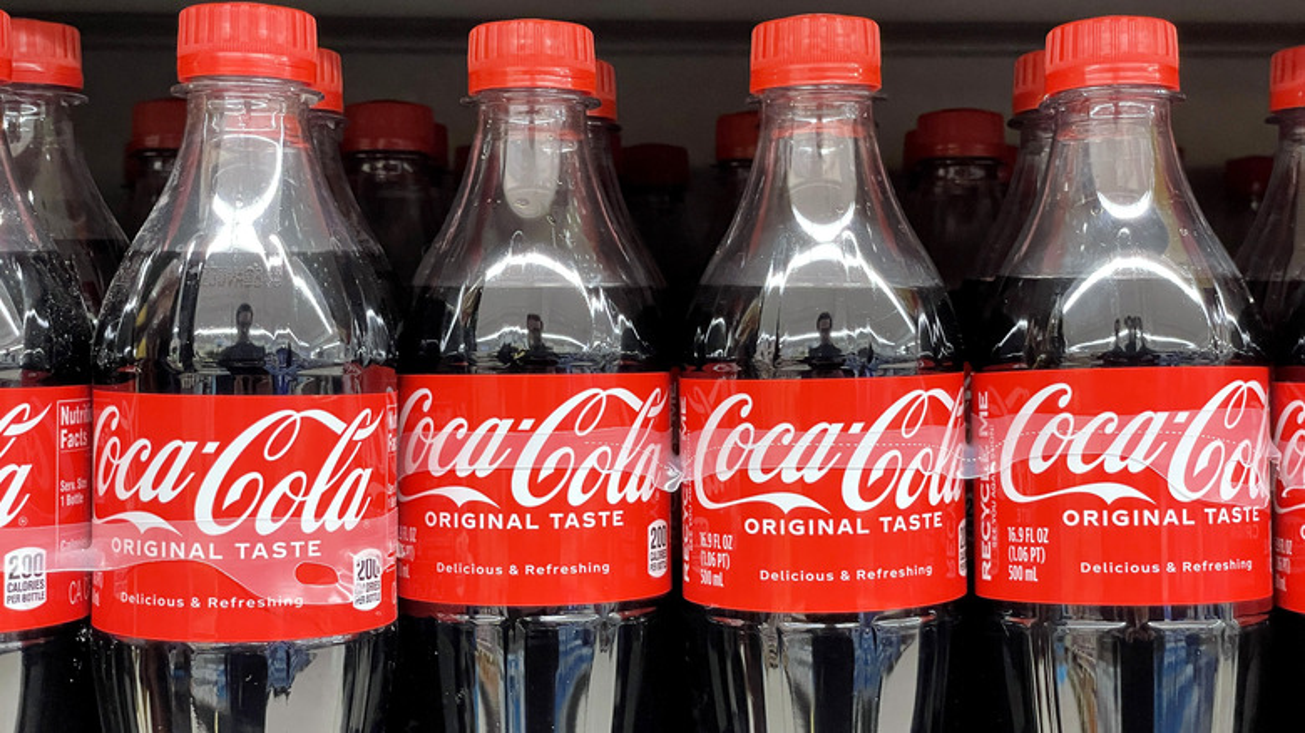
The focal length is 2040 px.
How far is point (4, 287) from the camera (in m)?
0.46
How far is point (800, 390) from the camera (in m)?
0.46
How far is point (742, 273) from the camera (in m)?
0.49
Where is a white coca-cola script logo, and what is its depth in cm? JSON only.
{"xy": [243, 472], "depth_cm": 44.3}
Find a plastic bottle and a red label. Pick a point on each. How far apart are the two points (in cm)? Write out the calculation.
Plastic bottle: pixel (1121, 424), depth ≈ 45.7 cm
Red label: pixel (245, 517), depth ≈ 44.4 cm
Offset in the image plane ≈ 19.5 cm
Depth offset = 45.7 − 44.4 = 1.3 cm
Total distance = √(offset in the image plane² + depth offset²) = √(19.5² + 1.3²) = 19.5 cm
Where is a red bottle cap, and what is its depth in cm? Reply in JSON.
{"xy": [815, 52], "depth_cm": 47.0}
